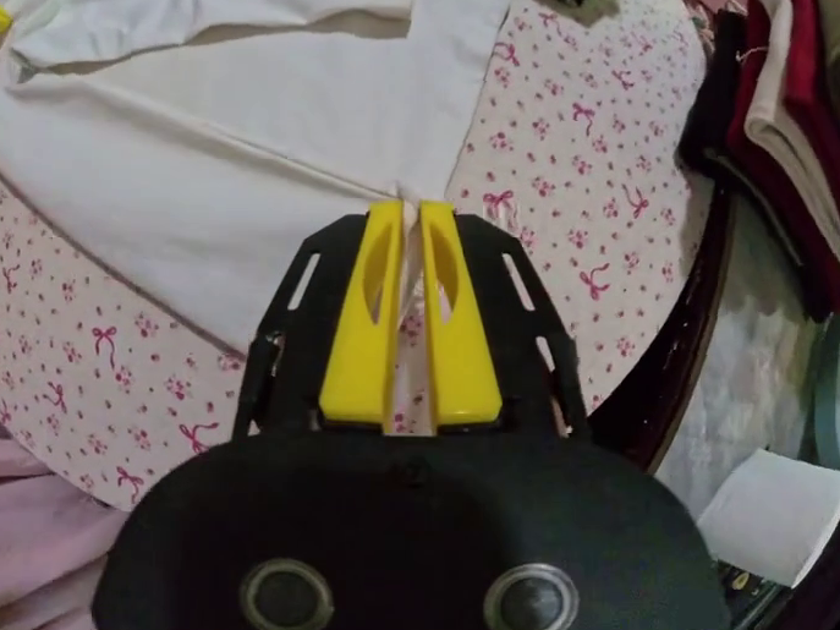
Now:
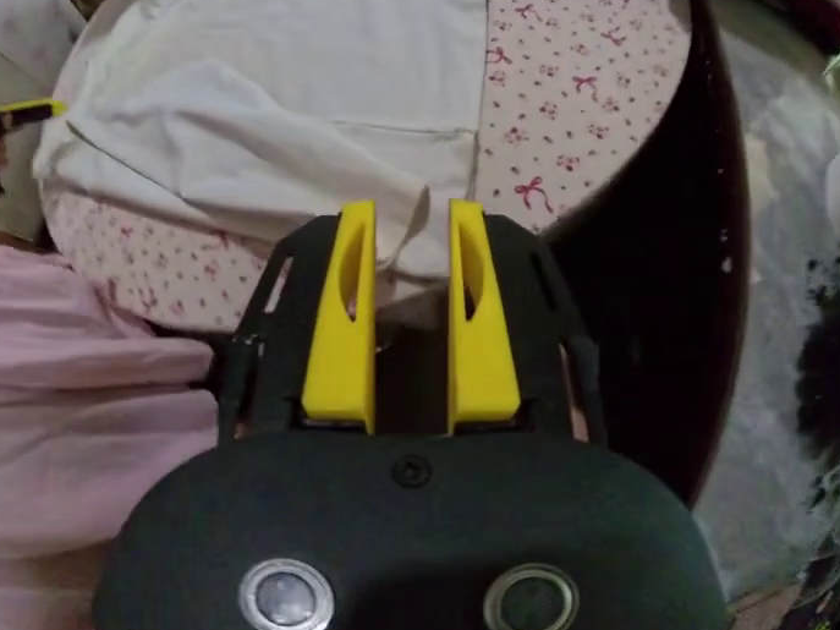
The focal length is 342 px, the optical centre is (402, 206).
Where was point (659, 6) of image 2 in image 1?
[671, 226]
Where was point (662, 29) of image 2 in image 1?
[657, 271]
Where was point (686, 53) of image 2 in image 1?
[667, 314]
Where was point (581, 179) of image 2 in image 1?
hidden
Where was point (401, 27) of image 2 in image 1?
[307, 176]
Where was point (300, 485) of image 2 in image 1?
on the gripper
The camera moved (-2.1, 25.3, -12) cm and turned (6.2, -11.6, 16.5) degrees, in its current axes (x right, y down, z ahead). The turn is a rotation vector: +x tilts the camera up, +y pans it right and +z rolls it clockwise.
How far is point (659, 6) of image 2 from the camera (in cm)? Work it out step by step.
Match in image 1: (671, 226)
Lens distortion: too large to triangulate
Estimated depth ≈ 37.2 cm
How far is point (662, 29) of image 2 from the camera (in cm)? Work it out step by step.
Match in image 1: (657, 271)
Lens distortion: too large to triangulate
Estimated depth ≈ 35.5 cm
